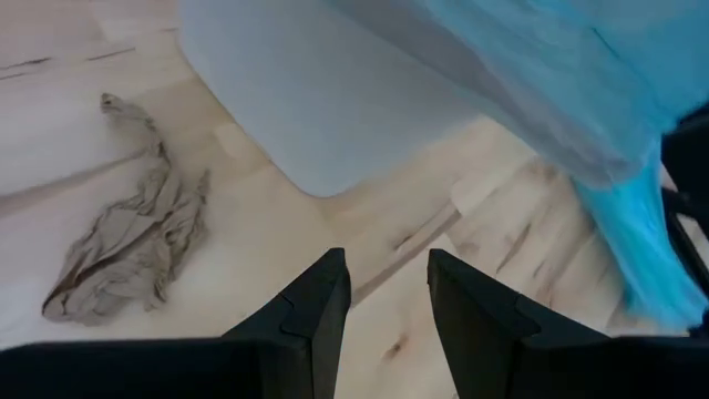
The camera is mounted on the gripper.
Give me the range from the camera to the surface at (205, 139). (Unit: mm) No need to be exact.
266

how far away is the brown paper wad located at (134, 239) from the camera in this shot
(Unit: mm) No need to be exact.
217

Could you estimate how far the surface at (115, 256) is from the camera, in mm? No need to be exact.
210

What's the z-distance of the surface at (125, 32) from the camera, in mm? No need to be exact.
257

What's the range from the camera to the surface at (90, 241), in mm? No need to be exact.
207

